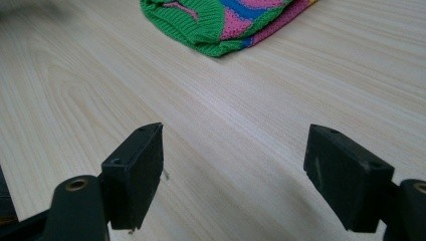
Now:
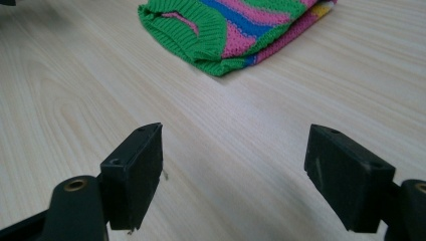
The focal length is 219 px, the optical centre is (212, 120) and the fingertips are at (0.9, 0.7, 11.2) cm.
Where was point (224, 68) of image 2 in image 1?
[223, 49]
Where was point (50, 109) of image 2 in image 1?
[59, 92]
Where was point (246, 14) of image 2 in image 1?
[243, 0]
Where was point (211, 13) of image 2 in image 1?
[210, 1]
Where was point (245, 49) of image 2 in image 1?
[242, 31]
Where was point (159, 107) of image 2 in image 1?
[162, 86]
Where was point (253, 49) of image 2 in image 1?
[250, 31]
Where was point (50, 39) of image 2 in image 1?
[56, 30]
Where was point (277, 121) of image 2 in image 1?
[273, 94]
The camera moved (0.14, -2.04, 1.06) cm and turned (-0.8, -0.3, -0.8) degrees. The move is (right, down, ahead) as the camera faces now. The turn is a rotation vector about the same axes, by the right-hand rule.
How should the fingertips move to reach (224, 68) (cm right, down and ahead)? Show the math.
Same point in image 1: (223, 49)
Lens distortion: small
With the camera's turn undone = (223, 49) rotated by (0.8, 0.3, 0.8) degrees = (225, 46)
Parallax in y = 46 - 68 = -22 px
Pixels from centre = 46 - 120 = -74 px
Depth = (focal length × move down - pixels from centre × move ahead) / parallax = (219 × (-2.04) - (-74) × 1.06) / (-22) = (-446.76 - (-78.44)) / (-22) = -368.32 / (-22) = 16.7 cm
Right of the camera = (x - centre x) × depth / focal length = (224 - 212) × 16.7 / 219 = 0.9 cm
Down from the camera = (y - centre y) × depth / focal length = (68 - 120) × 16.7 / 219 = -4.0 cm
From the fingertips = (right, down, depth) - fingertips = (0.9, -4.0, 16.7) - (0.9, 0.7, 11.2) = (0.0, -4.7, 5.5) cm
Between the fingers? no
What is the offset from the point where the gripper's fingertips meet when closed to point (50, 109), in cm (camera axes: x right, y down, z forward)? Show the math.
Same point in image 1: (59, 92)
Lens distortion: small
With the camera's turn undone = (59, 92) rotated by (0.8, 0.3, 0.8) degrees = (61, 87)
Parallax in y = 87 - 109 = -22 px
Pixels from centre = 87 - 120 = -33 px
Depth = (focal length × move down - pixels from centre × move ahead) / parallax = (219 × (-2.04) - (-33) × 1.06) / (-22) = (-446.76 - (-34.98)) / (-22) = -411.78 / (-22) = 18.7 cm
Right of the camera ≈ -14.0 cm
Down from the camera ≈ -0.9 cm
From the fingertips = (right, down, depth) - fingertips = (-14.0, -0.9, 18.7) - (0.9, 0.7, 11.2) = (-14.9, -1.6, 7.5) cm
Between the fingers? no
